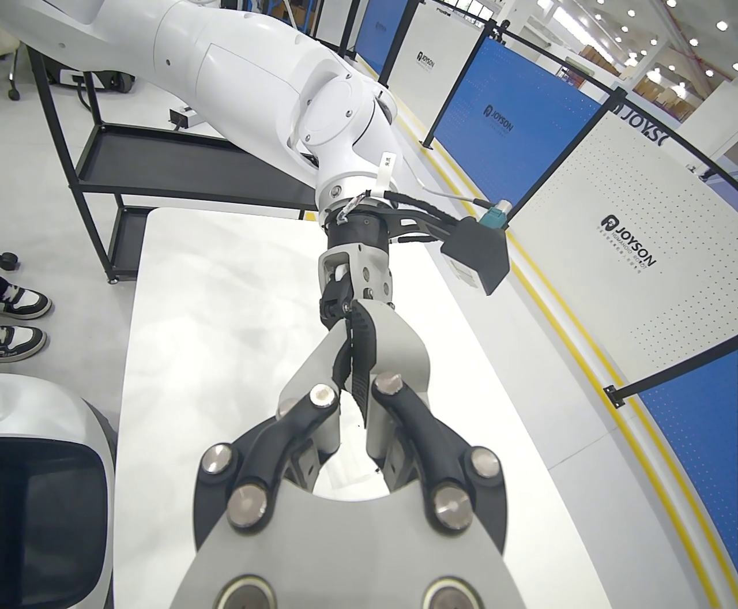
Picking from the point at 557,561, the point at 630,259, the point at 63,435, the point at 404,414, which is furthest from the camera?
the point at 630,259

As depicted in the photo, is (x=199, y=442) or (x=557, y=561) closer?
(x=199, y=442)

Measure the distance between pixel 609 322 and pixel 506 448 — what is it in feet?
4.946

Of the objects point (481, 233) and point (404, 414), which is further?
point (481, 233)

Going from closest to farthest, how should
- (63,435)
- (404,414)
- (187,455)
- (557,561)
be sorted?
(404,414)
(187,455)
(557,561)
(63,435)

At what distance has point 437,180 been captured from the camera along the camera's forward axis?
226.7 centimetres

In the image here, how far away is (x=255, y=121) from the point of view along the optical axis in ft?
0.766

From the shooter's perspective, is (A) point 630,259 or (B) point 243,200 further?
(A) point 630,259

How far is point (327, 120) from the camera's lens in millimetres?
230

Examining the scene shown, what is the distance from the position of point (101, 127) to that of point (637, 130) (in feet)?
7.519

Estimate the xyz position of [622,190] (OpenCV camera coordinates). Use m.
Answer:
(1.364, -0.566, 1.360)

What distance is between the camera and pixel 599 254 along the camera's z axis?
1.476m

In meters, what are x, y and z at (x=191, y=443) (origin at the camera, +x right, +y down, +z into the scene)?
(-0.189, 0.161, 0.303)

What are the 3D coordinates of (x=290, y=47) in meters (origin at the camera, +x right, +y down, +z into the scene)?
(-0.057, -0.202, 0.213)

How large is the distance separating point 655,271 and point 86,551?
2131mm

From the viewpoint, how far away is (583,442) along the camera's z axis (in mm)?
1232

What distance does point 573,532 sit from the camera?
1.290 ft

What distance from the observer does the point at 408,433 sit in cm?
7.2

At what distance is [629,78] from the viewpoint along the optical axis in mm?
2270

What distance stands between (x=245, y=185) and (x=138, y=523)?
85.4cm

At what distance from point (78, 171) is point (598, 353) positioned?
2.292m

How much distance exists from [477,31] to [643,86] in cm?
174.8

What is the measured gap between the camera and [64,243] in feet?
3.020
